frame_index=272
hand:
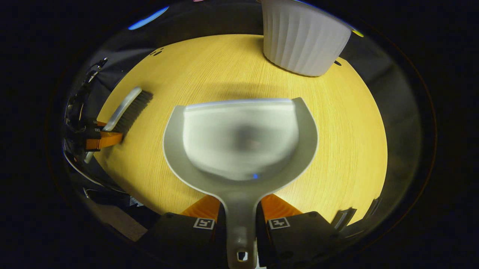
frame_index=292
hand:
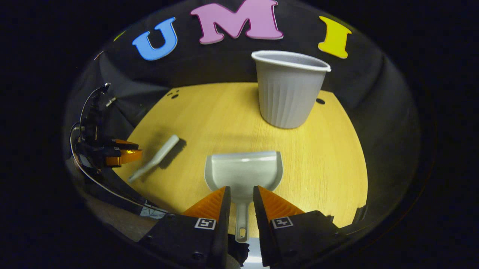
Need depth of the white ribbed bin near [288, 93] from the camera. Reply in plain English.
The distance from the camera to the white ribbed bin near [288, 93] is 0.260 m.

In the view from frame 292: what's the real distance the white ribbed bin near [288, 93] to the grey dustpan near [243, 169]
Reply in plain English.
Measured point to point, the white ribbed bin near [288, 93] and the grey dustpan near [243, 169] are 0.244 m apart.

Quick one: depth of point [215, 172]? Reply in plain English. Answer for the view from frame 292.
Relative to the camera, point [215, 172] sits at a depth of 0.294 m.

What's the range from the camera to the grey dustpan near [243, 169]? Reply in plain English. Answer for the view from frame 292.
In camera coordinates, the grey dustpan near [243, 169] has a depth of 0.289 m.

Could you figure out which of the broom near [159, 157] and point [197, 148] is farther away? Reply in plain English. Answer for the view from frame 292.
Of the pair the broom near [159, 157] and point [197, 148], the one farther out is point [197, 148].

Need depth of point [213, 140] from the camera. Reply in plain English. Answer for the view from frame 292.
Looking through the camera, point [213, 140] is about 0.379 m away.

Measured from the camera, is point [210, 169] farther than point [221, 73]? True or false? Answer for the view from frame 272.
false

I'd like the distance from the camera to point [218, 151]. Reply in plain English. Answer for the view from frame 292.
Point [218, 151] sits 0.349 m from the camera.

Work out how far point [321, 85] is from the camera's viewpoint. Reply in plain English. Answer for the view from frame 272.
The image puts point [321, 85] at a depth of 0.205 m.

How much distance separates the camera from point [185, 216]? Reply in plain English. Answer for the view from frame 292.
Point [185, 216] has a depth from the camera of 0.068 m.

